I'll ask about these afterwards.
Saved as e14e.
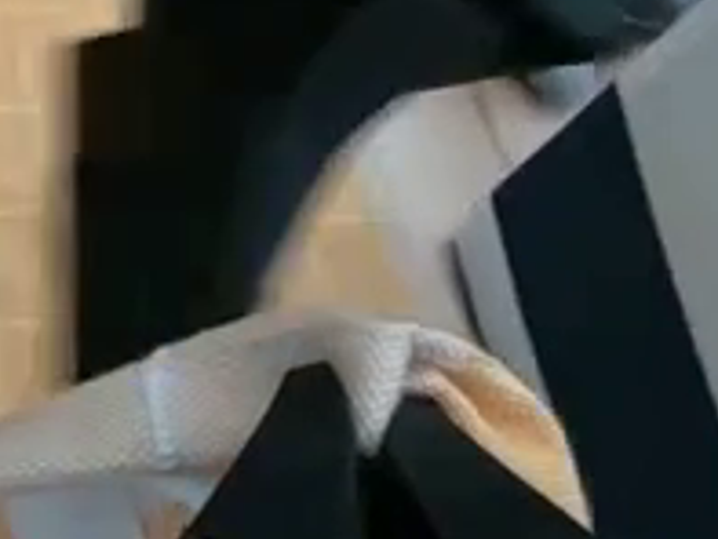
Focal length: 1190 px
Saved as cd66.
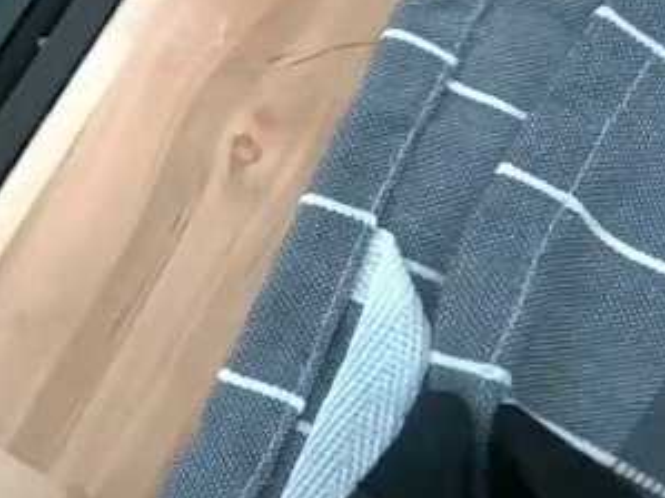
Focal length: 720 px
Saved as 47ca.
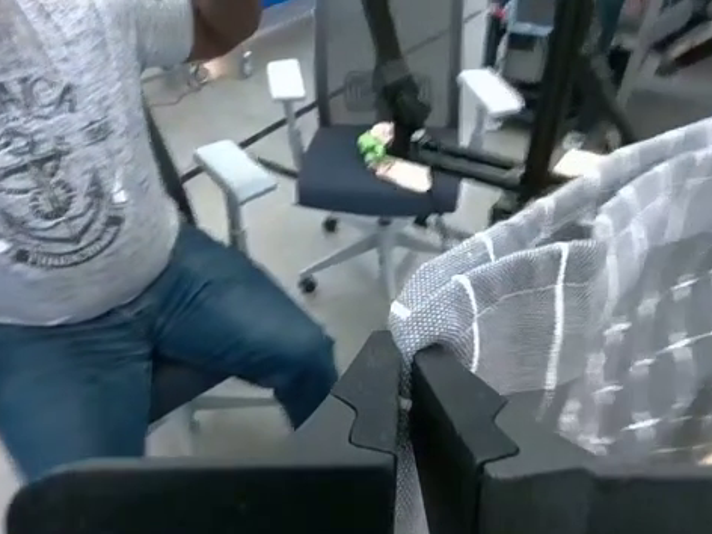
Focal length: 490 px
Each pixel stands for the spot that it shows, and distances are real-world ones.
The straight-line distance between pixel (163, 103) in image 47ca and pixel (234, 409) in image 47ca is 257 cm.
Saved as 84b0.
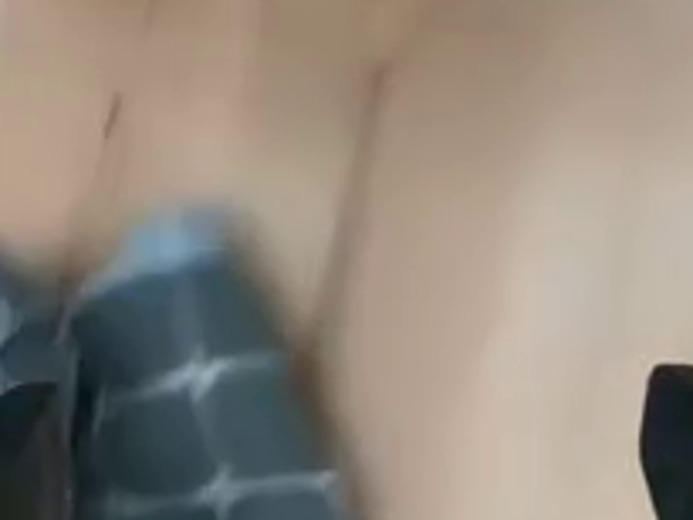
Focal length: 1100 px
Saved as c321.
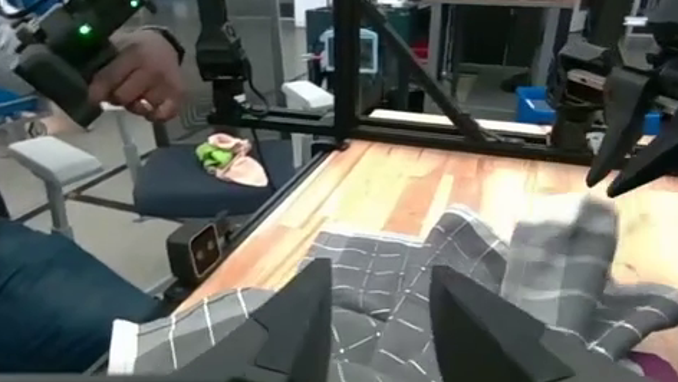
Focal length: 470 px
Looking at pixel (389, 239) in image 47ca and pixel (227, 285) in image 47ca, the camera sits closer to pixel (227, 285) in image 47ca.
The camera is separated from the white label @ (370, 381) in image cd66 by 11 cm.
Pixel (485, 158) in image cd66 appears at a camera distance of 12 cm.
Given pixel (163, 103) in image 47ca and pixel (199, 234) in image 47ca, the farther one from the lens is pixel (163, 103) in image 47ca.
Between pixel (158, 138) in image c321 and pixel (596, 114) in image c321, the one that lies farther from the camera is pixel (158, 138) in image c321.
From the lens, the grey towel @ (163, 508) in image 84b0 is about 30 cm away.
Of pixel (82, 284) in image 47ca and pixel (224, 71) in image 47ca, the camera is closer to pixel (82, 284) in image 47ca.
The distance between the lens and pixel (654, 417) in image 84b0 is 11 cm.
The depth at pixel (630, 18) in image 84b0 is 27 cm.
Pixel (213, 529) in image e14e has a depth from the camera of 7 cm.
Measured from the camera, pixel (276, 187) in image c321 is 139 cm away.
